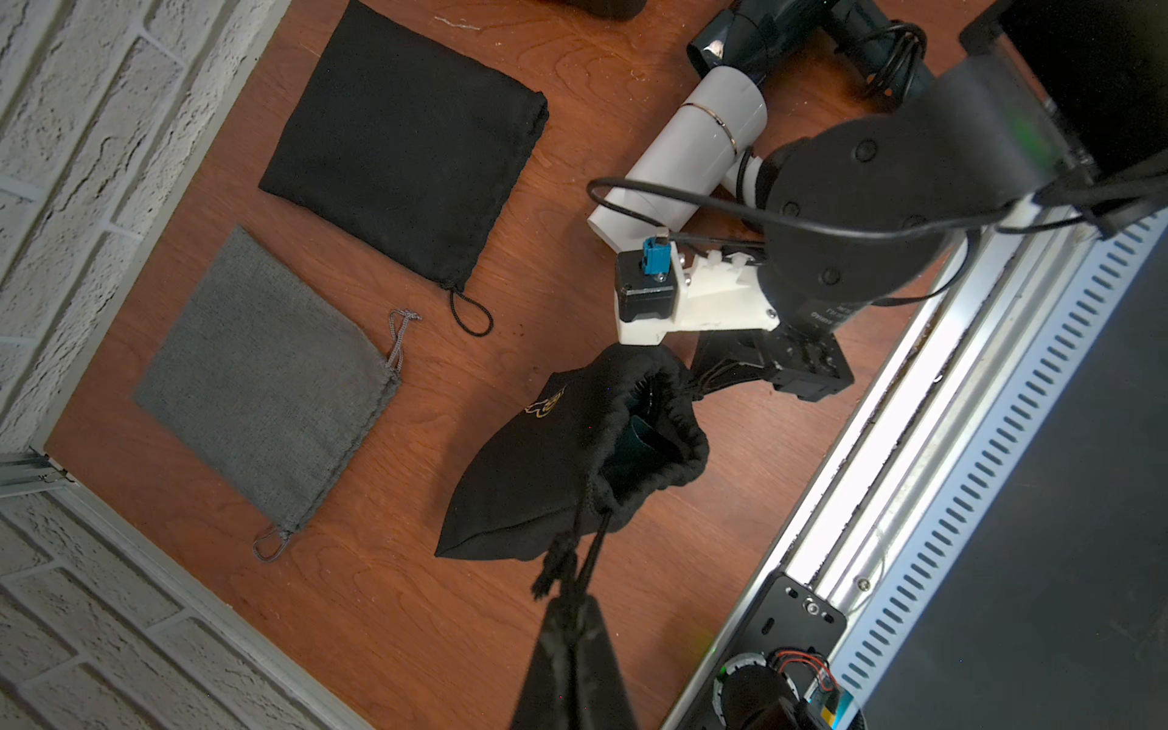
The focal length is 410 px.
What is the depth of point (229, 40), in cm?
44.9
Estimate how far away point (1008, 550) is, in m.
0.355
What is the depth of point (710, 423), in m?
0.385
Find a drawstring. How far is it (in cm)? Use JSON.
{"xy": [395, 358], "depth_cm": 41.5}
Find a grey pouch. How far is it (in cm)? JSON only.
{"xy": [269, 384], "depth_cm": 42.0}
